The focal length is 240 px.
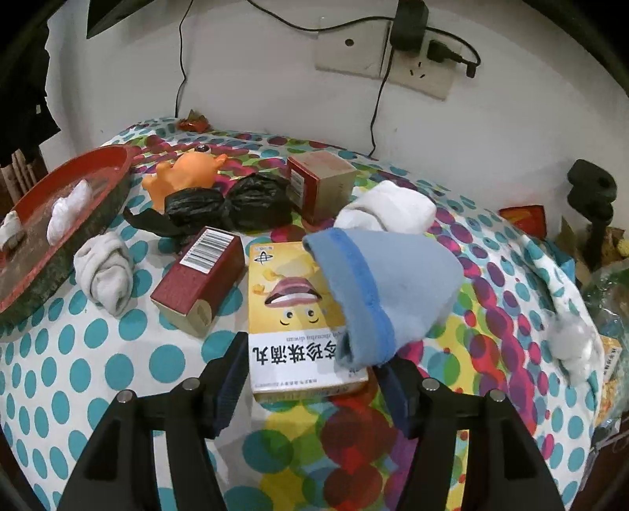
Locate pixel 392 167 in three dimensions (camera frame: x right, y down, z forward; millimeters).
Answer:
(111, -139, 289)

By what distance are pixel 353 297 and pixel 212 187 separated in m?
0.205

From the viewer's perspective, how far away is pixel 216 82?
28.3 centimetres

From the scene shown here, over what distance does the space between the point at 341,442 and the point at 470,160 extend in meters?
0.329

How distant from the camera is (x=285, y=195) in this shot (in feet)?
0.564

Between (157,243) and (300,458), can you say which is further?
(157,243)

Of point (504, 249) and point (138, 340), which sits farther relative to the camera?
point (504, 249)

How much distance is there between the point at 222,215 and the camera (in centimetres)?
17.0

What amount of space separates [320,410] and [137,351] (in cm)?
11.5

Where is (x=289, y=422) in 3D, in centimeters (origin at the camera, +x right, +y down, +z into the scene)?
(-1.0, 7.6, 10.4)

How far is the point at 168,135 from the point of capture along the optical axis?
33.1cm

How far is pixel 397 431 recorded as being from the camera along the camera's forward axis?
103mm

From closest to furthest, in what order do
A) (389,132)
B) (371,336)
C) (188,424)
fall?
1. (188,424)
2. (371,336)
3. (389,132)

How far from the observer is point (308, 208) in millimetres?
191

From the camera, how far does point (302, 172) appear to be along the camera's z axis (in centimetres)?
17.5

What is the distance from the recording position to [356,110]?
259 mm

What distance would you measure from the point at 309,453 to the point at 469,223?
0.271m
